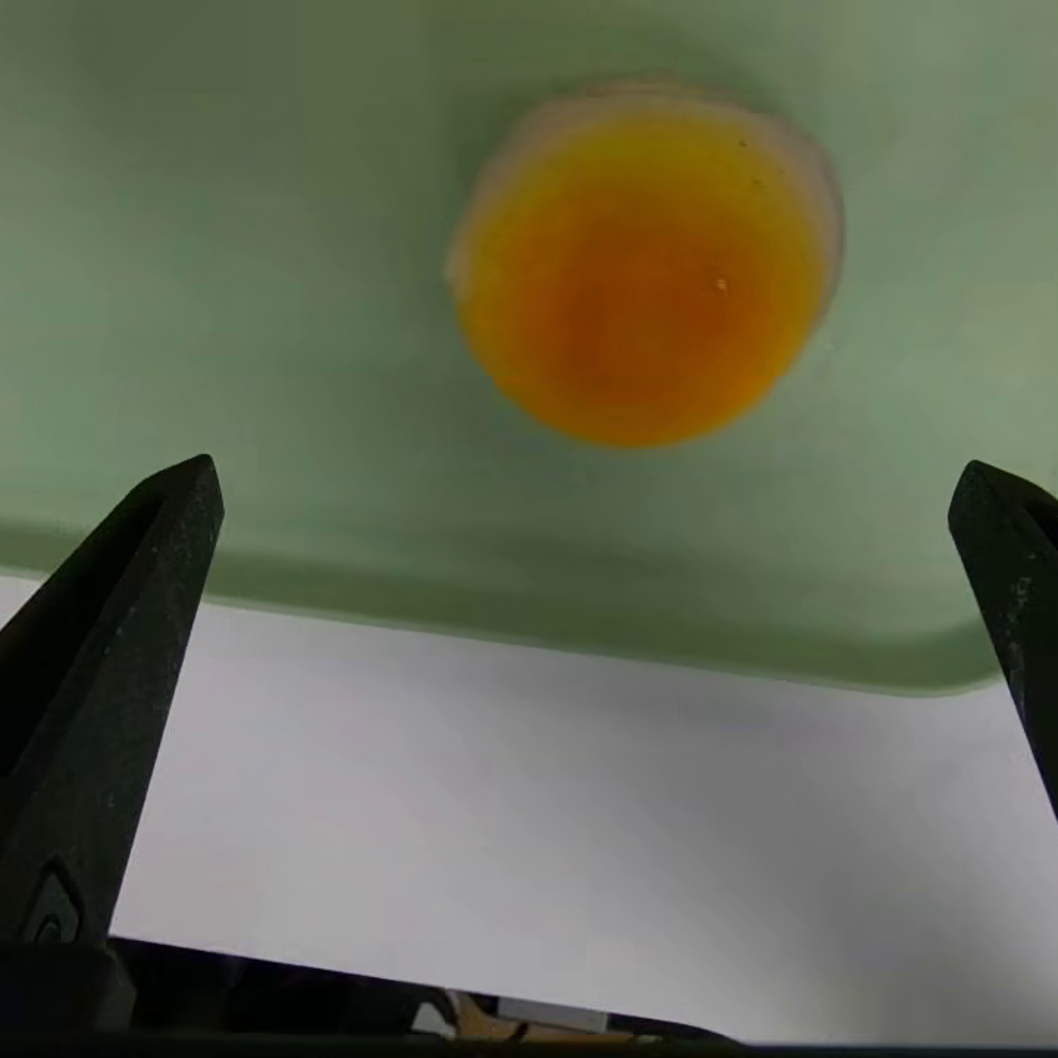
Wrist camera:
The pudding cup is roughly 5.5 cm across.
